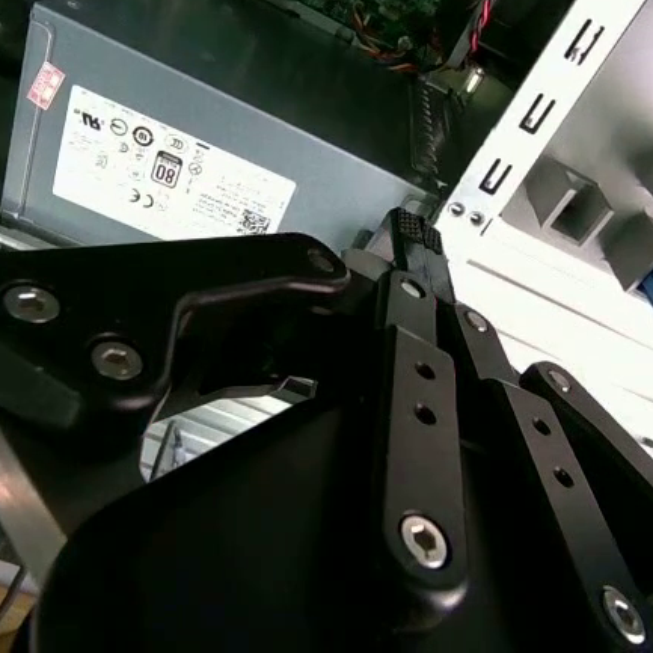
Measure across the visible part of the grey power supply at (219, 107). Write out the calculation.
Real span ≈ 15.2 cm
Endpoints: (19, 104), (411, 111)
Span in pixels = √((411 − 19)² + (111 − 104)²) = 392 px
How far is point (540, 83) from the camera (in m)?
0.166
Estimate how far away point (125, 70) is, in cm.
18.6
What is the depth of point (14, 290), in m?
0.073
